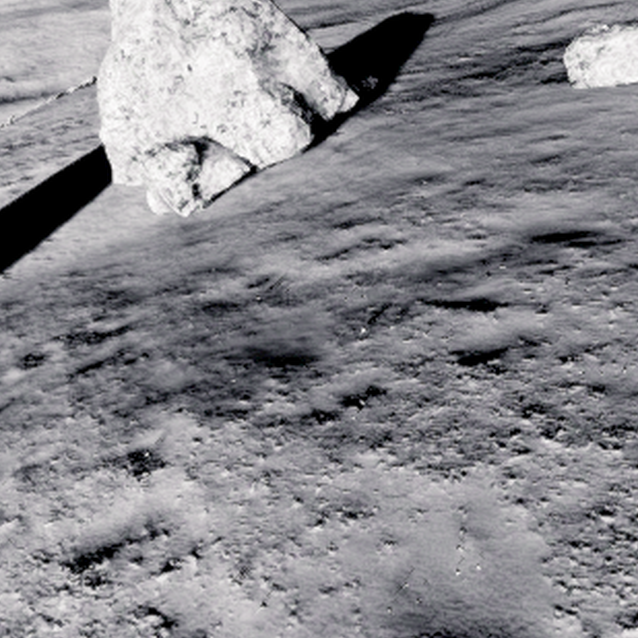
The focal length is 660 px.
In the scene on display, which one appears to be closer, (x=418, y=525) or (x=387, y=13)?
(x=418, y=525)

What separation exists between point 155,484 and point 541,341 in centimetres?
415

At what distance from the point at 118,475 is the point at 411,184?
24.8 feet

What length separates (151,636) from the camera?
538 cm

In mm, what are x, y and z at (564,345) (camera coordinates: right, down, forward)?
(2514, 235, 6805)

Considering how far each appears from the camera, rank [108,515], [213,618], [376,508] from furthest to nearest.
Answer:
[108,515] → [376,508] → [213,618]

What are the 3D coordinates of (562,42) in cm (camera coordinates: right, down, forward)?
(754, -860, 1936)

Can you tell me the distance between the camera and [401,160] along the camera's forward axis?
1356 cm

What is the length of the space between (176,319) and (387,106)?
10.9 metres

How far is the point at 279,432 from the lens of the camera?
6805 millimetres

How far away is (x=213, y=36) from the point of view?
1554 cm

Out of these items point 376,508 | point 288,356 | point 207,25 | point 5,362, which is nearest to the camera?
point 376,508

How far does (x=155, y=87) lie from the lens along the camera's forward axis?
49.9 feet

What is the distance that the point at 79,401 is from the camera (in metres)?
9.00

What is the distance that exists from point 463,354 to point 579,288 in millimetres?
1711

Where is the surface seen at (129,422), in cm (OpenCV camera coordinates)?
(-219, 113, 790)

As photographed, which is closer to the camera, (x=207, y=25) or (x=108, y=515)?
(x=108, y=515)

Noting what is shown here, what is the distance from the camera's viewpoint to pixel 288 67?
16.2 metres

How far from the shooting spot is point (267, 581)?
5.39 metres

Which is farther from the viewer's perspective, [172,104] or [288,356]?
[172,104]

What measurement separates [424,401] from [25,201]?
70.3 feet

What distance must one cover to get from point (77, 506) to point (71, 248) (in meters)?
11.4

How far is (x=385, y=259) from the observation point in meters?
9.90
